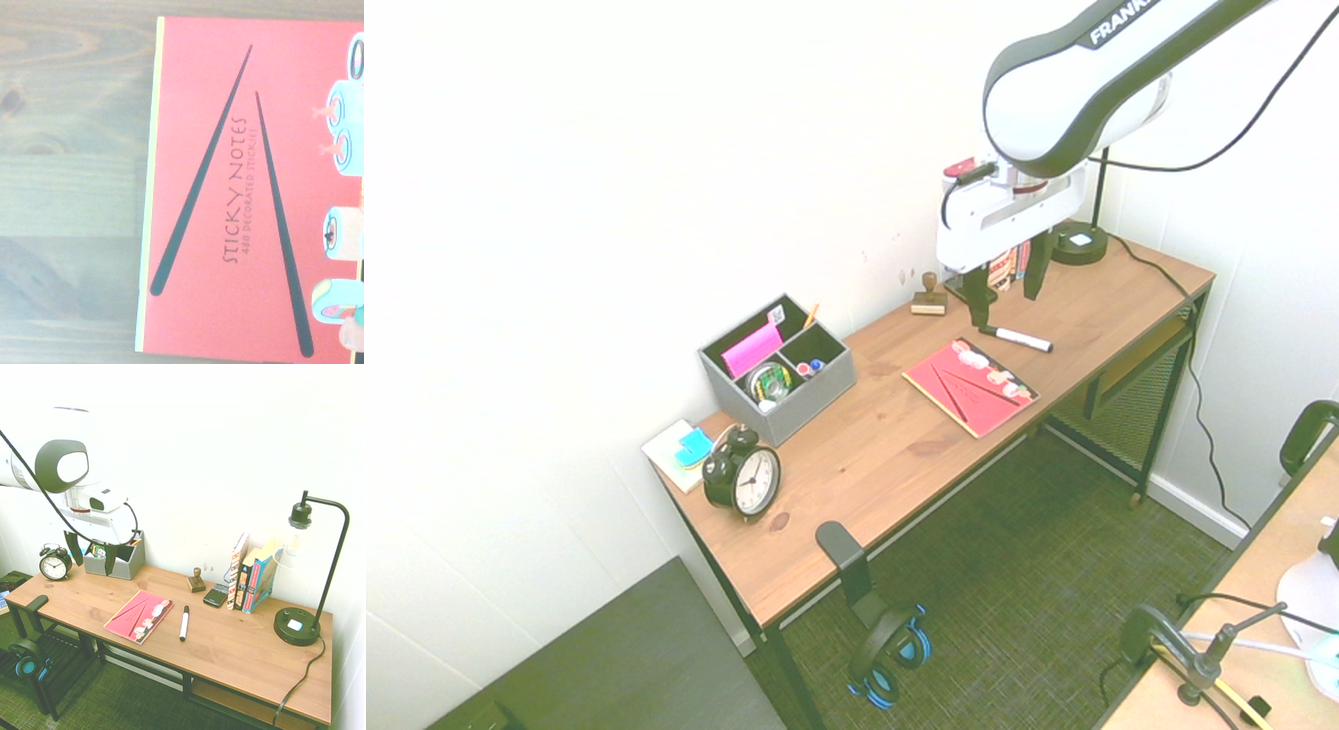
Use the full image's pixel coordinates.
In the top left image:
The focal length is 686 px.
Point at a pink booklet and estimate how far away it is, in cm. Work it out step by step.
Location: (267, 193)
Edges: (261, 361), (284, 20)
Apparent span = sqrt((284 - 261)^2 + (361 - 20)^2) = 342 px
Actual span ≈ 18.0 cm
Depth = focal length * actual span / apparent span = 686 * 18.0 / 342 = 36.1 cm
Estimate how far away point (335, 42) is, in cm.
36.2
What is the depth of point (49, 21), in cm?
37.6
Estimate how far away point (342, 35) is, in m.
0.361
